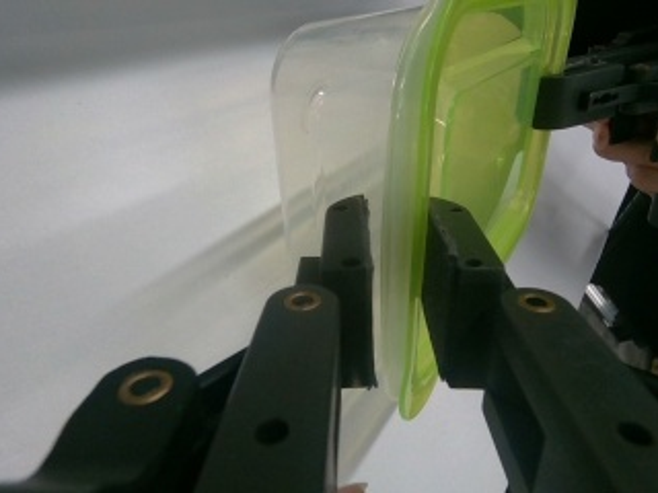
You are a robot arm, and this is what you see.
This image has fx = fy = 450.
Which is farther out, the surface at 401,323 or the surface at 270,29?
A) the surface at 401,323 B) the surface at 270,29

B

Of the surface at 155,167 and the surface at 184,33, which is a longer way from the camera?
A) the surface at 155,167 B) the surface at 184,33

B

Which of the surface at 617,120 and the surface at 208,247 is at the greater distance from the camera?
A) the surface at 208,247 B) the surface at 617,120

B

What's the distance from my viewpoint to the surface at 266,48?
A) 16 inches B) 9 inches C) 3 inches D) 5 inches

B

Could you work out the distance between the surface at 401,323 and the surface at 617,120?
A) 14 inches B) 8 inches C) 4 inches D) 2 inches

B

